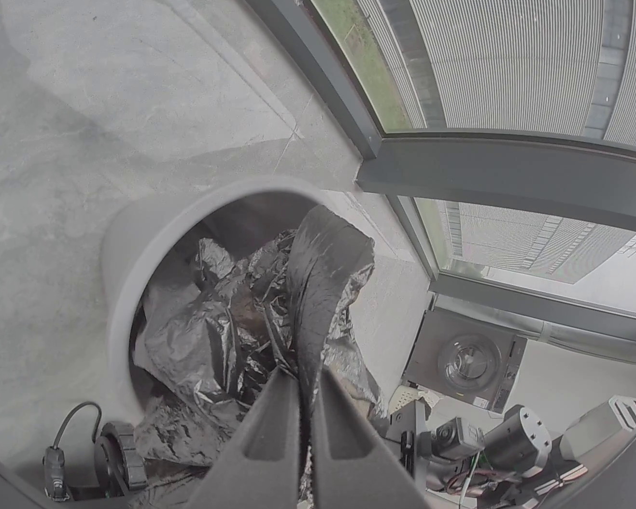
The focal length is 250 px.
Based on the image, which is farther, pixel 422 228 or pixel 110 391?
pixel 422 228

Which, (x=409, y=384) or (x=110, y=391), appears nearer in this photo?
(x=110, y=391)

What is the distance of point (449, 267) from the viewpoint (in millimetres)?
1751

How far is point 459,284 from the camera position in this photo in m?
1.811

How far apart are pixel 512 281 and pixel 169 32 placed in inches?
81.11

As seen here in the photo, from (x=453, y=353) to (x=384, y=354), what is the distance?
2.749 ft

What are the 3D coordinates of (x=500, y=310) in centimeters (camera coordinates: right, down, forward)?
(147.7, 47.2, 178.2)

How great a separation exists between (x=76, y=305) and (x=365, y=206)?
0.733 metres

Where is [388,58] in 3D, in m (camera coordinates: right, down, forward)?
(0.158, -0.412, 0.432)

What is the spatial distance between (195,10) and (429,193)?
24.38 inches

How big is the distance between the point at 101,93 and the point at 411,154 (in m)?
0.666

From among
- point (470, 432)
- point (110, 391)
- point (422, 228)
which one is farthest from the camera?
point (422, 228)

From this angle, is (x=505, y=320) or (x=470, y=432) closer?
(x=470, y=432)

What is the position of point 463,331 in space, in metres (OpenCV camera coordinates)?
(1.144, 0.620, 1.804)

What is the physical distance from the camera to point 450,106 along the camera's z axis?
49.2 centimetres

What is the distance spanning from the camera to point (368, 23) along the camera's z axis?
364 millimetres

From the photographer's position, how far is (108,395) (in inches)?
11.14

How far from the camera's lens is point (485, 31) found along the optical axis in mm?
290

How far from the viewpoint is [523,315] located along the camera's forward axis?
152.1 centimetres

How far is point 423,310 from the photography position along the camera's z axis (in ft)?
6.441

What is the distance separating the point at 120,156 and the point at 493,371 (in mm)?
2254

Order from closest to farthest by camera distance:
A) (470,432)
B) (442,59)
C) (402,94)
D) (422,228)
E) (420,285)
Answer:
(470,432)
(442,59)
(402,94)
(422,228)
(420,285)

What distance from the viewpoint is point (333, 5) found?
1.126ft
